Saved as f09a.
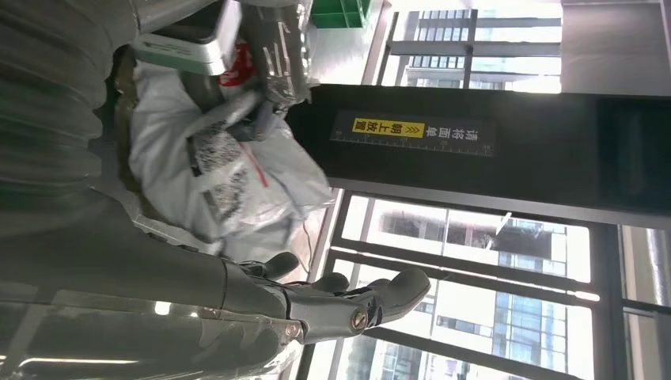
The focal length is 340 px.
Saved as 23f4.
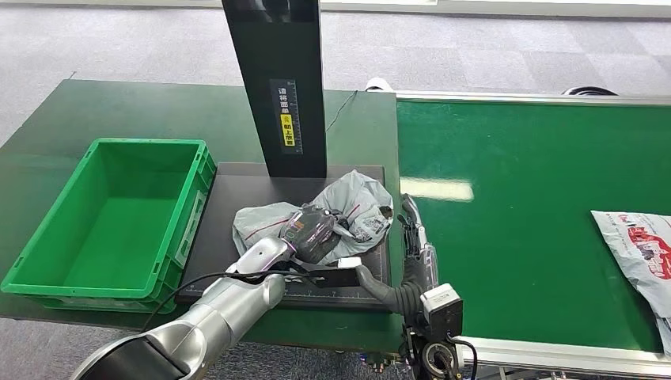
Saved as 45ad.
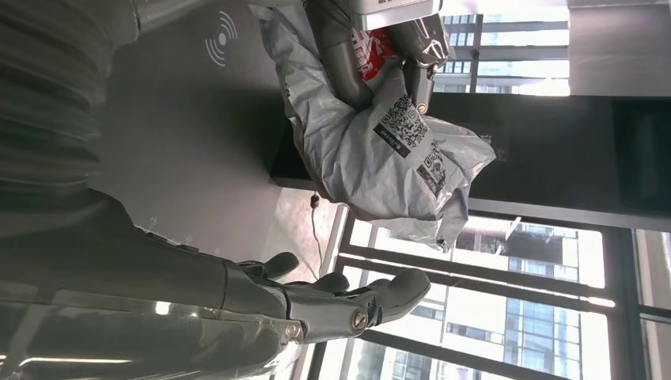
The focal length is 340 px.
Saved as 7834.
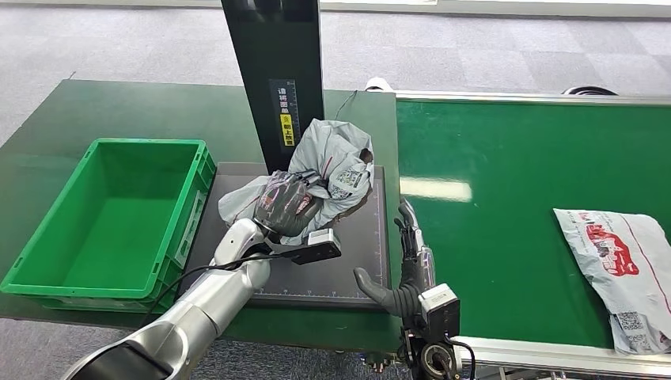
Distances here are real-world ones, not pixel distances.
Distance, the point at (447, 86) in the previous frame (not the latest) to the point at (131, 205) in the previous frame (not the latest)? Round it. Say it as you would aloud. One hundred twenty-five inches.
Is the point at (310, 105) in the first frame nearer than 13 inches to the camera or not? No.
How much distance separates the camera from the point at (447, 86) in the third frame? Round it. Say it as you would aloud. One hundred twenty inches.
